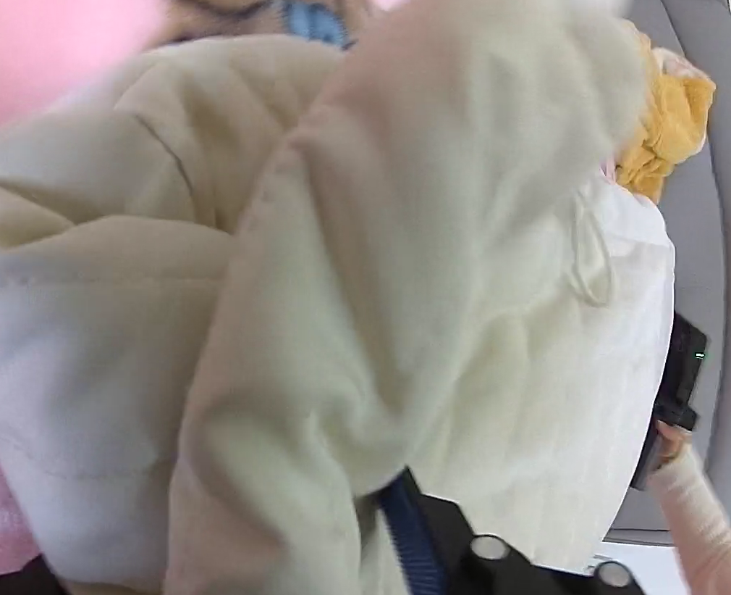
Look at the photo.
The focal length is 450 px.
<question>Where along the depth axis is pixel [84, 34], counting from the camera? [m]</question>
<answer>0.152</answer>
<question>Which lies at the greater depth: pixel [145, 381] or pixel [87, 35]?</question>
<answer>pixel [87, 35]</answer>
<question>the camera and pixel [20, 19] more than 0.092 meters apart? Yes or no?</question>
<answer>yes</answer>
